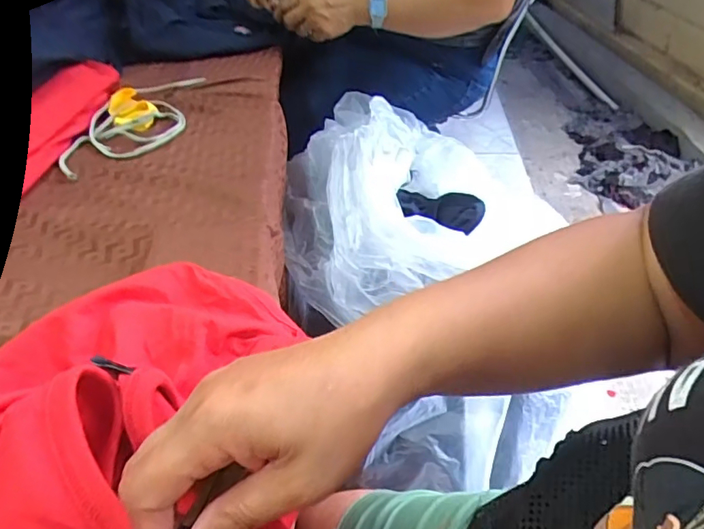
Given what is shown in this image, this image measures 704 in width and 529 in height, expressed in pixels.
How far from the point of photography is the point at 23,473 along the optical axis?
238 millimetres

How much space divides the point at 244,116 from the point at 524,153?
1.423m

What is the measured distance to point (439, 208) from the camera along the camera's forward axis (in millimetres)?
776

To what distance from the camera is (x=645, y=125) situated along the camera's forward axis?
6.358 feet

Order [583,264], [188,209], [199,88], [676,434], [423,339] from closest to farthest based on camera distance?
[676,434] < [423,339] < [583,264] < [188,209] < [199,88]

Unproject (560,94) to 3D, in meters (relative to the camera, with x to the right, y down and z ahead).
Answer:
(0.912, -0.742, 2.289)

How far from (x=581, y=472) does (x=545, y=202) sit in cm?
148.4

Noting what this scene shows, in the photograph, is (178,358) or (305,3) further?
(305,3)

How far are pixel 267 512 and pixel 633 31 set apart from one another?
8.938 ft

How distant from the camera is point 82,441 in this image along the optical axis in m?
0.244

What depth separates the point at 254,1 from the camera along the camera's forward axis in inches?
37.13

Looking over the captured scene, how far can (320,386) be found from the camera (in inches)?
8.23

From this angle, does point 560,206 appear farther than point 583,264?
Yes

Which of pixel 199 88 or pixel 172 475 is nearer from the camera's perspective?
pixel 172 475

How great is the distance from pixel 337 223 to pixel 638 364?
379 millimetres

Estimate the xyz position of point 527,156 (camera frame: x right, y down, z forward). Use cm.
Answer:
(61.9, -38.1, 185.0)

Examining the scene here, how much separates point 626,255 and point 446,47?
0.802 meters

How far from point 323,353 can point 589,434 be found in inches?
7.31

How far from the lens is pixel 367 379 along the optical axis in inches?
8.48

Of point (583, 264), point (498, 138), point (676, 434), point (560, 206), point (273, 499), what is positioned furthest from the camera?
point (498, 138)

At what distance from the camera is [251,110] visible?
68.5cm

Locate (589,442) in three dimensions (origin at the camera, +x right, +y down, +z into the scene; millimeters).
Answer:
(137, 103, 303)

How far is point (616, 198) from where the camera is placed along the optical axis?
1632 mm
